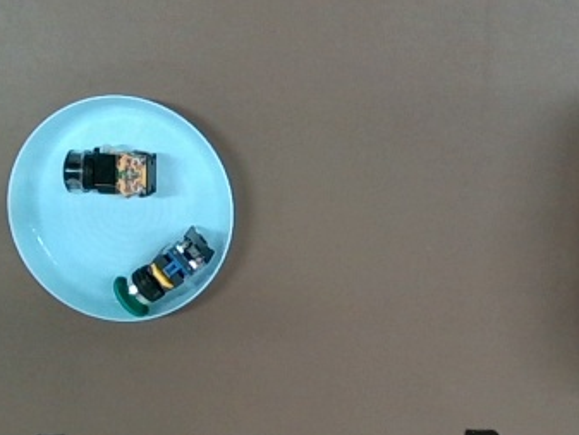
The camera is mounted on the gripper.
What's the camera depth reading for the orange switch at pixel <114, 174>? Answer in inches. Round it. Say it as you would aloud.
Twenty-one inches.
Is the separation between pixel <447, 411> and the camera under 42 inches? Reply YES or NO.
YES.
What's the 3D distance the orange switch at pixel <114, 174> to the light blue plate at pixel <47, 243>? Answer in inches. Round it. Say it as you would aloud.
Four inches.
